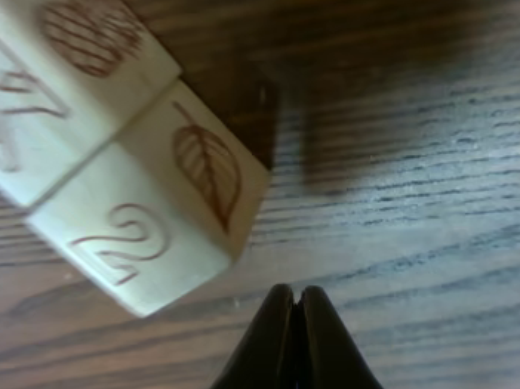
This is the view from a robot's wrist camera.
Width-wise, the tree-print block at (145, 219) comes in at 40 mm.
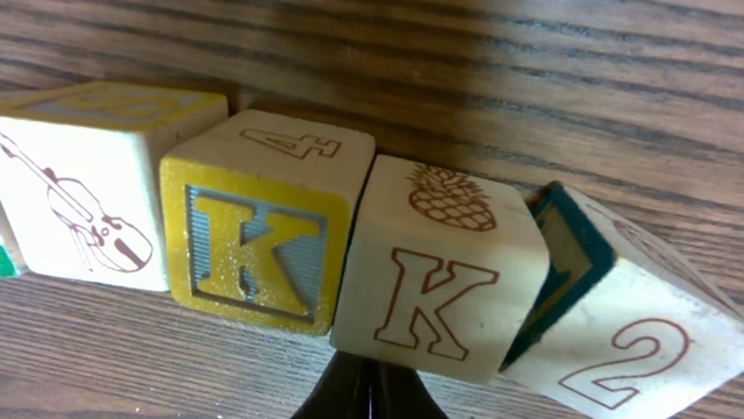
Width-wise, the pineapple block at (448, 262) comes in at 29 mm.
